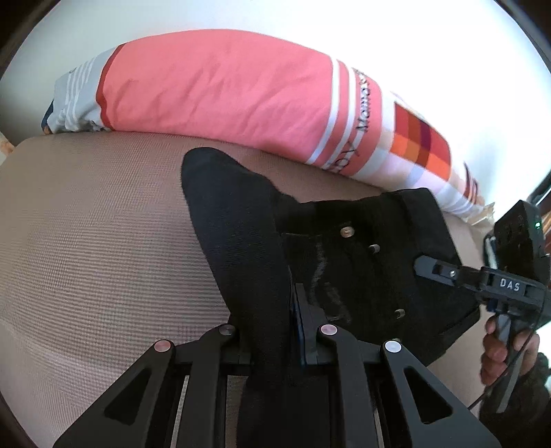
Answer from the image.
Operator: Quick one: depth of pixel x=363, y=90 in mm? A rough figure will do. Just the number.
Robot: 208
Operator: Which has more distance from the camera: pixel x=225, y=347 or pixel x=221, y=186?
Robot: pixel x=221, y=186
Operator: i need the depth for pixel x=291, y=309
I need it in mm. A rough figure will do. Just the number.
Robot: 102
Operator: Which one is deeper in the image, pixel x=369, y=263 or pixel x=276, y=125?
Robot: pixel x=276, y=125
